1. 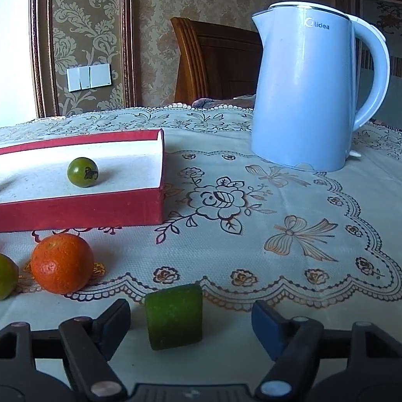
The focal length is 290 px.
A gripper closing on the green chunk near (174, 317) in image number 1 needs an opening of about 3 cm.
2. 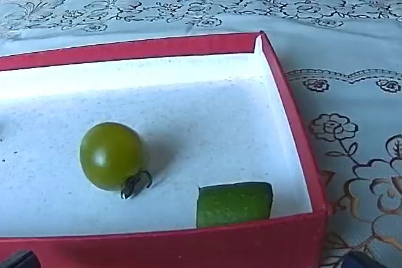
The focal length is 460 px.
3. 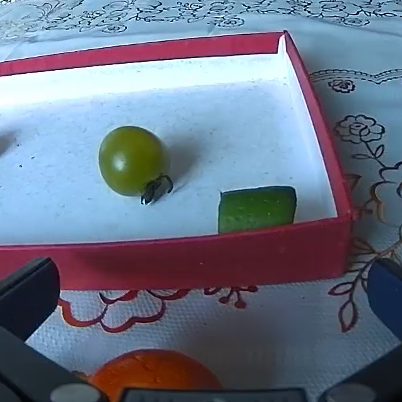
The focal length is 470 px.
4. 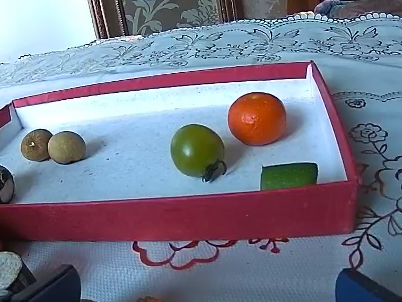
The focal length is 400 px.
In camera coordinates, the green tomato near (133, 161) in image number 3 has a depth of 22 cm.
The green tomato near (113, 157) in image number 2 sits 22 cm from the camera.
